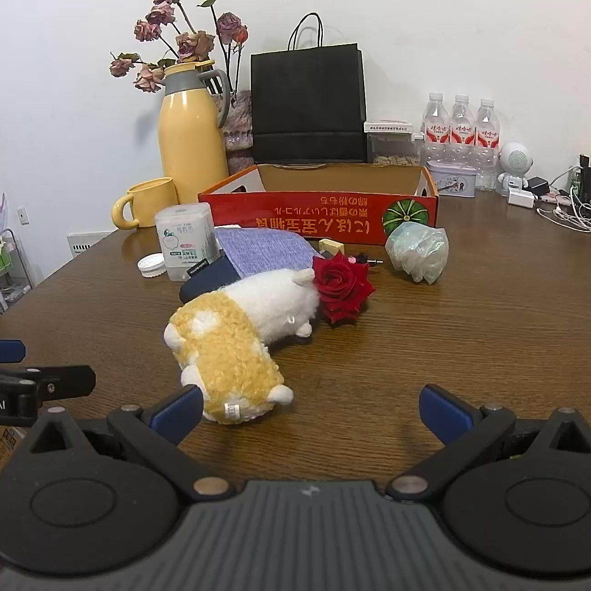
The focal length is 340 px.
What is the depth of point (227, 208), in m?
0.448
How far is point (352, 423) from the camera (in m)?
0.204
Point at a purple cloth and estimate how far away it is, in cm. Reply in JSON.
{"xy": [253, 251], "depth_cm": 34.2}
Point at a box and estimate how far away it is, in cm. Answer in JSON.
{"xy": [357, 204], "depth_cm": 40.2}
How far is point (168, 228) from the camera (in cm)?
34.2
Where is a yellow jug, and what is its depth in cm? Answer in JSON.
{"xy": [190, 120], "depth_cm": 55.3}
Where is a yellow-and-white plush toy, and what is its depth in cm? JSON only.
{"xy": [218, 335], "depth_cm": 20.3}
